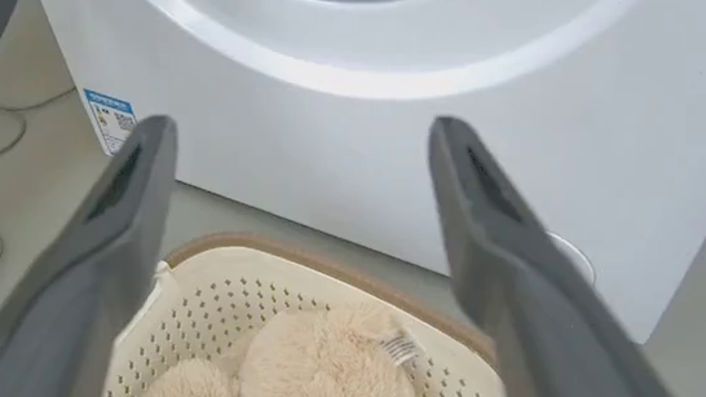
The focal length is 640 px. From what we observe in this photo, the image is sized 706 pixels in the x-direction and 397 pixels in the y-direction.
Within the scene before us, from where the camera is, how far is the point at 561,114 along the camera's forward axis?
0.437 meters

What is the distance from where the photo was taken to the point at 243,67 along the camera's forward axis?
0.531 m

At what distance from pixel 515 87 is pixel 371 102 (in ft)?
0.377

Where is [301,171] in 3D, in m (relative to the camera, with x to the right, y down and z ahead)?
(-0.049, -0.027, 0.604)

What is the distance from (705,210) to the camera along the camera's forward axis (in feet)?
1.483

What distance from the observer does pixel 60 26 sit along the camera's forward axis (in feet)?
1.946

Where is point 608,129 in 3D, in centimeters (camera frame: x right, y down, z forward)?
(16.8, -4.7, 43.1)

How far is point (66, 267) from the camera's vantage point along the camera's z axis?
78 mm

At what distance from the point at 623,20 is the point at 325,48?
0.221 m

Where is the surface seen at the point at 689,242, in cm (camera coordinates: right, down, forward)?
(23.8, 2.9, 47.9)

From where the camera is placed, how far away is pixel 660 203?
0.462 meters

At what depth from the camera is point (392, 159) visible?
540 mm

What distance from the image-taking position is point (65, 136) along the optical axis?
0.821m

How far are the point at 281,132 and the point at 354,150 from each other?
0.242ft

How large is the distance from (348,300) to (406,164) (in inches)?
4.79

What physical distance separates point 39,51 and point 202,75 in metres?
0.551

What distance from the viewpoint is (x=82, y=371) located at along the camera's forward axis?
0.072 meters

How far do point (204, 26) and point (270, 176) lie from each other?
0.171m
